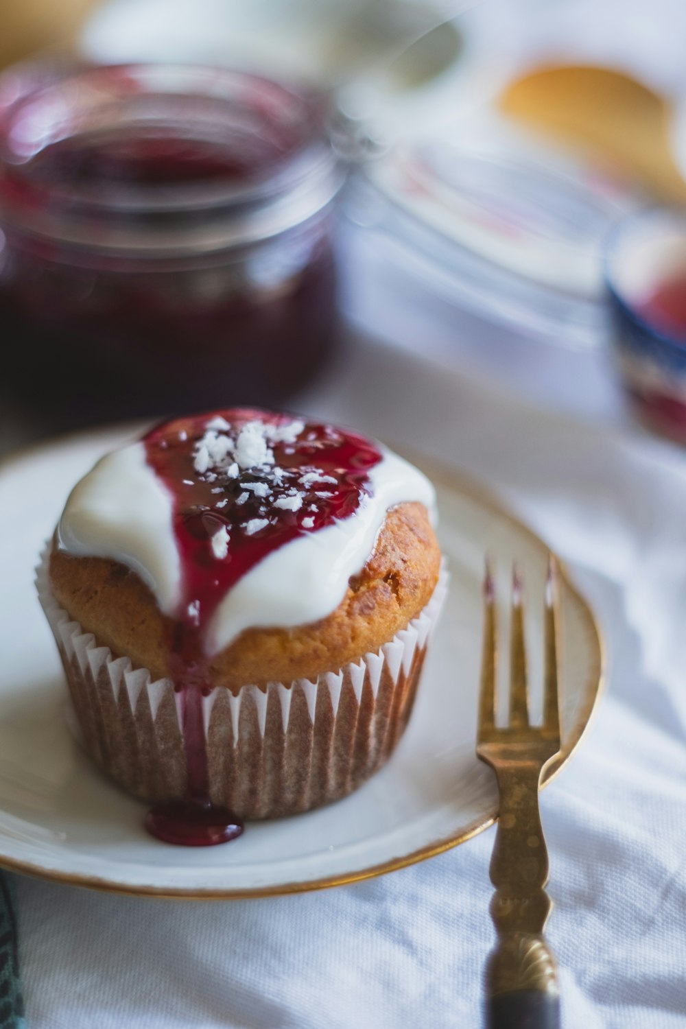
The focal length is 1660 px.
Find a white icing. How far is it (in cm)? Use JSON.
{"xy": [267, 586], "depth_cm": 27.5}
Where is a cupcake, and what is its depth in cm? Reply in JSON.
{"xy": [245, 609], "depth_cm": 27.4}
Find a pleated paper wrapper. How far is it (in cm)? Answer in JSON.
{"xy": [249, 722], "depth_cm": 28.5}
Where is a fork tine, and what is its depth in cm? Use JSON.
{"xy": [551, 654], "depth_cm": 31.0}
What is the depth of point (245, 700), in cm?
28.2
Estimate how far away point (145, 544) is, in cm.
28.1
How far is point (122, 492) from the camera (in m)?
0.291
